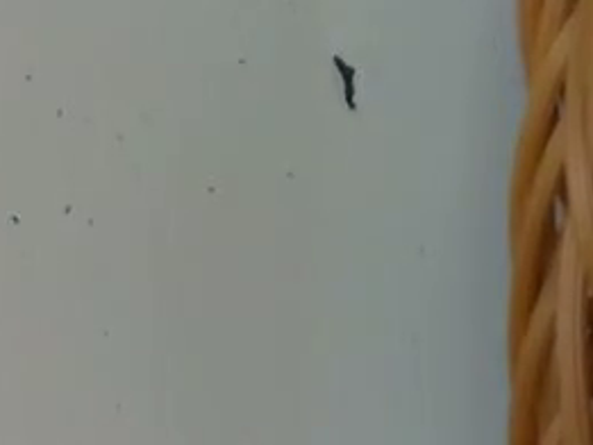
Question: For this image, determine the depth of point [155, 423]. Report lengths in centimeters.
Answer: 22.8 centimeters

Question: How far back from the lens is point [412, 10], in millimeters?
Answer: 258 millimeters

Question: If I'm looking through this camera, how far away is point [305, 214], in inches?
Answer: 9.6 inches

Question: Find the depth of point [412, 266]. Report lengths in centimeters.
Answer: 25.9 centimeters

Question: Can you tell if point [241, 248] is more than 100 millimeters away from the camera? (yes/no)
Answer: Yes

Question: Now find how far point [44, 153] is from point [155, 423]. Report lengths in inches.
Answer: 1.9 inches

